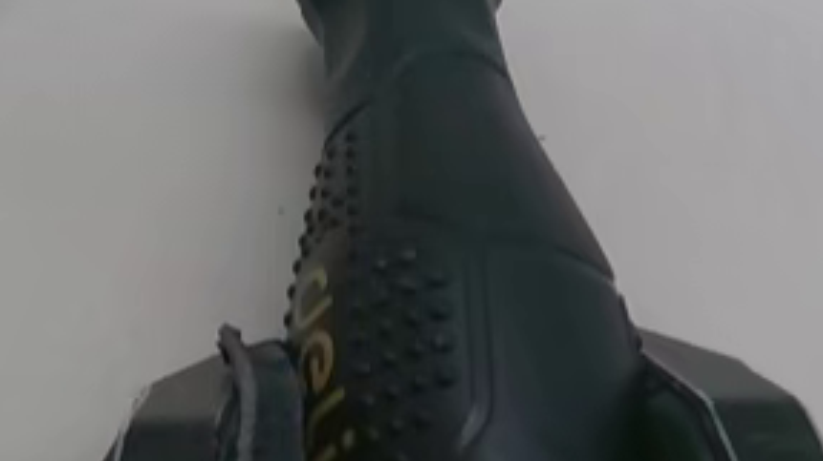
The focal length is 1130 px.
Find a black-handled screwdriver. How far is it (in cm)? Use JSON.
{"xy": [460, 330], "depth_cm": 8.0}
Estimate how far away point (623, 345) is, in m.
0.084
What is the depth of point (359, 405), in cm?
8.1
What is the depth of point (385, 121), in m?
0.097
